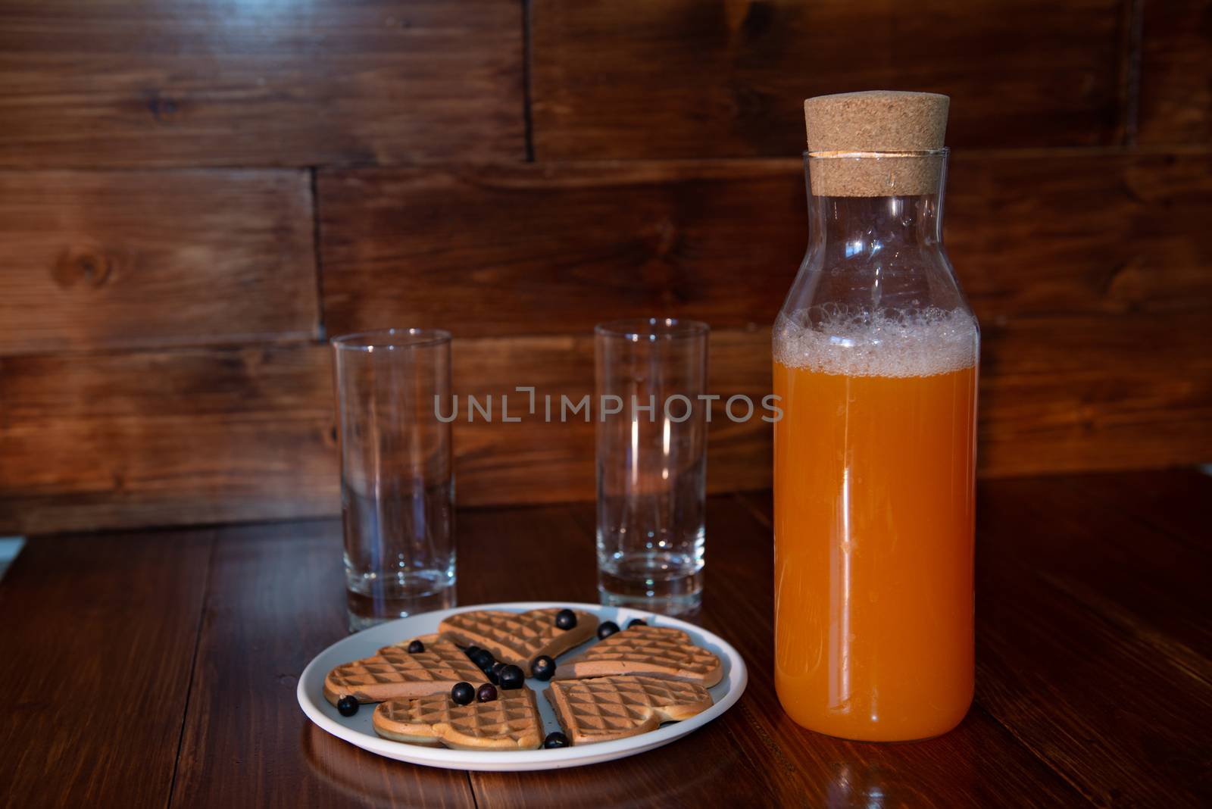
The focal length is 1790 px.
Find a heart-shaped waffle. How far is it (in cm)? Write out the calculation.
Pixel: (463, 722)
Edges: (371, 721), (541, 722)
Size in pixels = √((541 - 371)² + (722 - 721)²) = 170 px
True size ≈ 7.6 cm
Depth = focal length · true size / size in pixels = 1790 · 7.6 / 170 = 80.0 cm
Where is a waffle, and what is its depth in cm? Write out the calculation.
Pixel: (645, 657)
Edges: (559, 663), (719, 659)
Size in pixels = √((719 - 559)² + (663 - 659)²) = 160 px
True size ≈ 7.8 cm
Depth = focal length · true size / size in pixels = 1790 · 7.8 / 160 = 87.3 cm
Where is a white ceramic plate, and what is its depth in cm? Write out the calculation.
Pixel: (501, 757)
Edges: (301, 699), (745, 688)
Size in pixels = √((745 - 301)² + (699 - 688)²) = 444 px
True size ≈ 20.4 cm
Depth = focal length · true size / size in pixels = 1790 · 20.4 / 444 = 82.2 cm
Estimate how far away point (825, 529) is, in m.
0.807
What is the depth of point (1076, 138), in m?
1.301
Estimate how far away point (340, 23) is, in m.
1.179
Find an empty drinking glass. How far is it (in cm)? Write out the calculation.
Pixel: (395, 473)
Edges: (393, 331), (400, 616)
Size in pixels = √((400 - 393)² + (616 - 331)²) = 285 px
True size ≈ 15.4 cm
Depth = focal length · true size / size in pixels = 1790 · 15.4 / 285 = 96.7 cm
